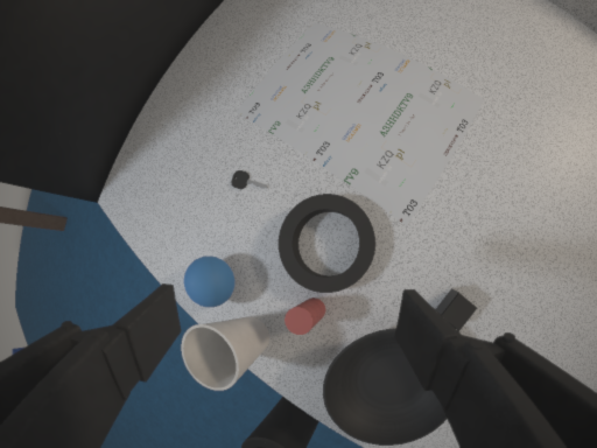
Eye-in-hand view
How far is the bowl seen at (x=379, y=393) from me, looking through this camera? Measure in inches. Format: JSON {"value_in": 10.5}
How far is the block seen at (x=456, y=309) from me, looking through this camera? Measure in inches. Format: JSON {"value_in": 9.0}
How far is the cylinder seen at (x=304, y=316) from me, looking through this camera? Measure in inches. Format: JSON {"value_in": 9.8}
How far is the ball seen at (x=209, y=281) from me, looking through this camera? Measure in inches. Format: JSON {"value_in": 11.4}
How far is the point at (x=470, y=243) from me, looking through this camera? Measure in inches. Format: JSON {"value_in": 10.2}
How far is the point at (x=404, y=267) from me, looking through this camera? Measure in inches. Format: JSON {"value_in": 11.1}
